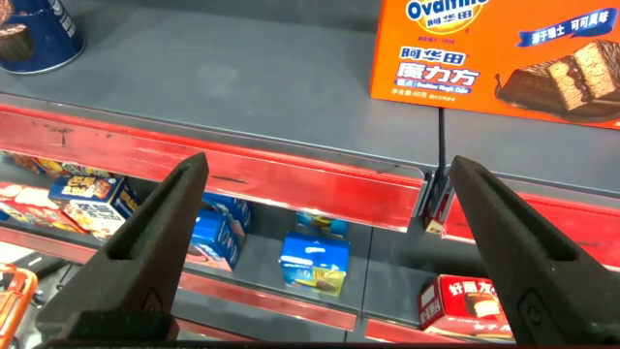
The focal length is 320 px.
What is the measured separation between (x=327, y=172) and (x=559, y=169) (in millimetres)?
155

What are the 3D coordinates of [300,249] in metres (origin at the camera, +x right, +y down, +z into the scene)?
(-0.011, 0.120, 0.501)

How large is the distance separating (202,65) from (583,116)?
11.58 inches

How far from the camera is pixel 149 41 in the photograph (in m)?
0.291

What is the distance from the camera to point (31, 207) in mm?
553

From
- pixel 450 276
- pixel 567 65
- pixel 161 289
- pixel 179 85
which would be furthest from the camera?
pixel 450 276

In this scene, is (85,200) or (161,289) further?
(85,200)

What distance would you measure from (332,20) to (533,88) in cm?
18.3

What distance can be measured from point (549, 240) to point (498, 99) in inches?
6.88

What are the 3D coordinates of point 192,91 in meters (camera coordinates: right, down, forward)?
(-0.092, -0.066, 0.252)

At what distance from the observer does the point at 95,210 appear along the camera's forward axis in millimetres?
546

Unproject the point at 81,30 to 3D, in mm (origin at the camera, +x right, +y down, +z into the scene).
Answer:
(-216, -137, 301)

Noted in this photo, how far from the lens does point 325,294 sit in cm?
59.4

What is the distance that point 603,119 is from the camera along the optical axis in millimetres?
221

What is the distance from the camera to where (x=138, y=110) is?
240mm

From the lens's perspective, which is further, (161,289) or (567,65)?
(567,65)

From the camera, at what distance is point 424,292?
1.826 feet

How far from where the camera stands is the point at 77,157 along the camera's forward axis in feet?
0.853

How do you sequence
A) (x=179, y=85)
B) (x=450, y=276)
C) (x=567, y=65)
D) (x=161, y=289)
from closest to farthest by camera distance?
(x=161, y=289) < (x=567, y=65) < (x=179, y=85) < (x=450, y=276)

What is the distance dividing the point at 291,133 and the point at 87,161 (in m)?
0.174

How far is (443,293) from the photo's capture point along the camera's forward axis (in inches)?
19.12

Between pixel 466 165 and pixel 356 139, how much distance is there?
0.114 metres

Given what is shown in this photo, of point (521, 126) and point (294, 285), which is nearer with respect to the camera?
point (521, 126)
